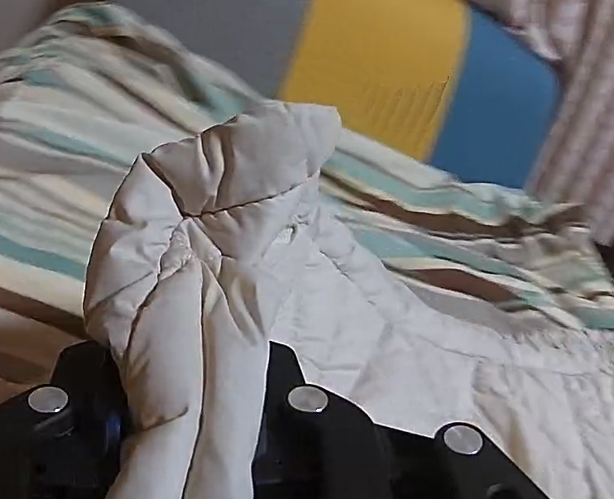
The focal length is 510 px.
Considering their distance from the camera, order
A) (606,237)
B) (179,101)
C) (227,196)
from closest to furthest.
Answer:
(227,196) < (179,101) < (606,237)

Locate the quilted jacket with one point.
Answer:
[225, 254]

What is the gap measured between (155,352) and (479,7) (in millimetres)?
1276

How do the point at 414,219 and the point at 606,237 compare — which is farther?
the point at 606,237

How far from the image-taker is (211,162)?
0.110 metres

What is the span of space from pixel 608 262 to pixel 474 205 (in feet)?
3.156

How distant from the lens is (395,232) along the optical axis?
2.660 feet

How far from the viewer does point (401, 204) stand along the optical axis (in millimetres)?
1060

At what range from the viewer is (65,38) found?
0.689 metres

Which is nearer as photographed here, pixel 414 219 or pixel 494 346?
pixel 494 346

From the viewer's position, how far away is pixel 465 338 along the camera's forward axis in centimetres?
46.9

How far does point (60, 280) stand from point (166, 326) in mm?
278

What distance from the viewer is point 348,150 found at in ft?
3.341

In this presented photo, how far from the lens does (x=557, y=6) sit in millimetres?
1152

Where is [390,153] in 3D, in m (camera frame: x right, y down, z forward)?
(0.183, -0.199, 1.085)

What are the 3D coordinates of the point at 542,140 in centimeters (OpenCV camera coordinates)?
(65.7, -26.6, 127.9)

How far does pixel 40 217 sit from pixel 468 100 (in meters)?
1.019

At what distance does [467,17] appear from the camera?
1084 millimetres
